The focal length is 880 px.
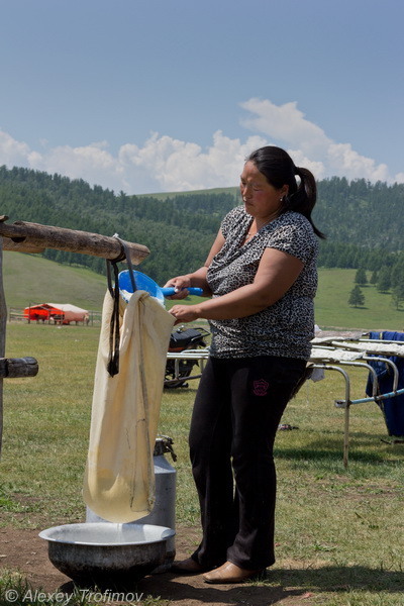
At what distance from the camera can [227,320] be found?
3.81 m

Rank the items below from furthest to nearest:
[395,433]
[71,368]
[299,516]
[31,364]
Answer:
[71,368], [395,433], [299,516], [31,364]

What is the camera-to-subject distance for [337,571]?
13.4 feet

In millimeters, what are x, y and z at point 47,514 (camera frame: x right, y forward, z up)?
(-905, 5180, -1244)

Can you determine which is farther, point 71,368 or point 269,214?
point 71,368

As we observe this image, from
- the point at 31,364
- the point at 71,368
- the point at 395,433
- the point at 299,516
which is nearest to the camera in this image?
the point at 31,364

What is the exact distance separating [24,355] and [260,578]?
19.9 meters

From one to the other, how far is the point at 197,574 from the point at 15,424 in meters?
5.70

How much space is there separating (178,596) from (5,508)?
1.99m

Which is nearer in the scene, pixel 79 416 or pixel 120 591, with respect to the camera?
pixel 120 591

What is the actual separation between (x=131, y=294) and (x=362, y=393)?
12768 mm

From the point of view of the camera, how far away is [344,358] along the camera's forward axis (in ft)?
24.3

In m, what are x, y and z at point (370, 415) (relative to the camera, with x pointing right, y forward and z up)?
(2.23, 11.70, -1.50)

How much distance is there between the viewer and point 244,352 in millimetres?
3750

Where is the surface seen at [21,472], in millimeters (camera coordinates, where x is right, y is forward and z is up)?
(-1346, 6582, -1263)

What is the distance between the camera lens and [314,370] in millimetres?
9492

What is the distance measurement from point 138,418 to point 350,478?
362 centimetres

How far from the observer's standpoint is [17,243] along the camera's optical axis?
3621 millimetres

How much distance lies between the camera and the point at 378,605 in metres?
3.47

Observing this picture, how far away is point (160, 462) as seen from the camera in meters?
4.10

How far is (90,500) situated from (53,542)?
0.77 ft

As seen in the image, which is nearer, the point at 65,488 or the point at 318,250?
the point at 318,250

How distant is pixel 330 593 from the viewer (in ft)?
12.1
